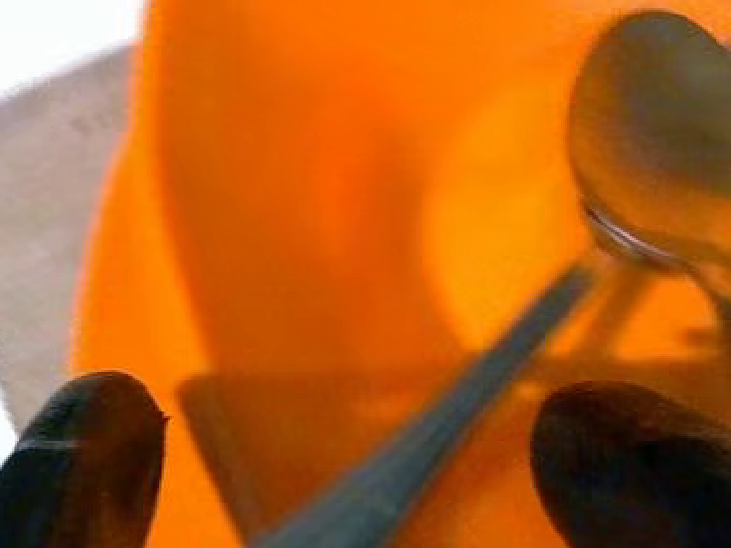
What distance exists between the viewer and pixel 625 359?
13.4cm

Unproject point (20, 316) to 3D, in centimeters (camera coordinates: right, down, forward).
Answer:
(-8.1, 1.0, 17.8)

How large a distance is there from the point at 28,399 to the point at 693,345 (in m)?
0.133

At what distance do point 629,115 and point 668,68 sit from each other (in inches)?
0.44

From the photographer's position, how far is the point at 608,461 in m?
0.087

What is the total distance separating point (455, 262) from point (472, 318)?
0.039 feet

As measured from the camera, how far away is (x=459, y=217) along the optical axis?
0.511 feet

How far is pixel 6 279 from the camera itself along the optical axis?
0.184 metres

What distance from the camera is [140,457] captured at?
87 millimetres

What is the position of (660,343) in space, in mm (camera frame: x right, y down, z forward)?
(49, 12, 136)

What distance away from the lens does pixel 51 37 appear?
20.5 centimetres

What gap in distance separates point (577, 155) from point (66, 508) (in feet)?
0.373

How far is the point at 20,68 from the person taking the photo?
20.6cm

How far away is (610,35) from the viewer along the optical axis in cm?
15.3

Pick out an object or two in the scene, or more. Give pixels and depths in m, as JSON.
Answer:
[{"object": "metal spoon", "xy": [675, 138], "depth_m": 0.149}]
